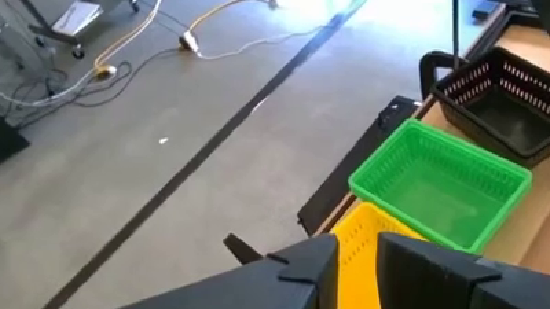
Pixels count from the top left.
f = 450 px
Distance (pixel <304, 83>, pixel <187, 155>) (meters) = 0.63
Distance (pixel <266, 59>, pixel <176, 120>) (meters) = 0.55
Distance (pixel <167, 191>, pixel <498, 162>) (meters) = 1.60
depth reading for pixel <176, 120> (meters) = 2.20
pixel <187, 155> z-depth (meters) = 2.00
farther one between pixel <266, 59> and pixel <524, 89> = pixel <266, 59>
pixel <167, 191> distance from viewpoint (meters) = 1.89
